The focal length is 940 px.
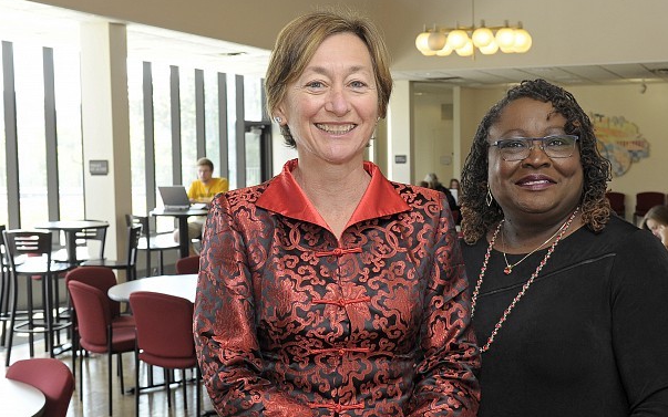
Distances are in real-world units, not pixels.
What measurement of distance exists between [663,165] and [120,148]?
1314 cm

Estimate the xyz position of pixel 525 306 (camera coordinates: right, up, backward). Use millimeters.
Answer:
(360, -185, -1744)

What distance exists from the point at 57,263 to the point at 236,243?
7.97m

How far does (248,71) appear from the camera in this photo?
16706 mm

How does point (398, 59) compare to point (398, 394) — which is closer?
point (398, 394)

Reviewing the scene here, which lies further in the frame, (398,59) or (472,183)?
(398,59)

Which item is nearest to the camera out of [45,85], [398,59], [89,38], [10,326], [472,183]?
[472,183]

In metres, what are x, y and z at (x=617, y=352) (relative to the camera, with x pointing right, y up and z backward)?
(0.51, -0.26, -1.67)

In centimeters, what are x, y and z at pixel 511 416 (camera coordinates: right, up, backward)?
(33, -39, -174)

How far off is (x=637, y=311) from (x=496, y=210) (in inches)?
16.6

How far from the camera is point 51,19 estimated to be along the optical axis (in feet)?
33.5

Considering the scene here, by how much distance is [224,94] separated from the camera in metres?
17.6

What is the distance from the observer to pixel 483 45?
439 inches

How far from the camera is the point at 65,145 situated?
1373 cm

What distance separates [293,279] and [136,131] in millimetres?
14292

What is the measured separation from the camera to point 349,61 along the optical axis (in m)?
1.65

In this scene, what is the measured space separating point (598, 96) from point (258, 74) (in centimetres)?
780

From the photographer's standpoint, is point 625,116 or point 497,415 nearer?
point 497,415

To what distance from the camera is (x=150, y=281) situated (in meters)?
6.98

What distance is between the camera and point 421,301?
5.40ft

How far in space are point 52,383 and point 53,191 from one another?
10.4 metres

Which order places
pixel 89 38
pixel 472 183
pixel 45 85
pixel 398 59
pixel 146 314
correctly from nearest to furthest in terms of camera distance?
pixel 472 183
pixel 146 314
pixel 89 38
pixel 45 85
pixel 398 59

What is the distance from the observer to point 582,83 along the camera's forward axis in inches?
763
